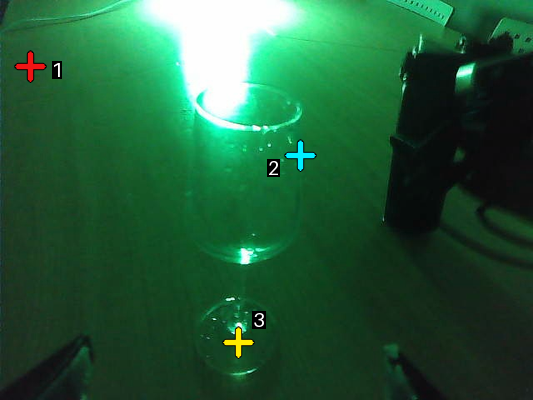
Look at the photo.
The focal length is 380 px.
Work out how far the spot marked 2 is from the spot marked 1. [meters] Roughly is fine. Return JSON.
{"estimate_m": 0.57}
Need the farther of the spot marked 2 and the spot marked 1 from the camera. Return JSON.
{"estimate": "spot marked 1"}
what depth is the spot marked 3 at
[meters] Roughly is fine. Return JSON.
{"estimate_m": 0.34}
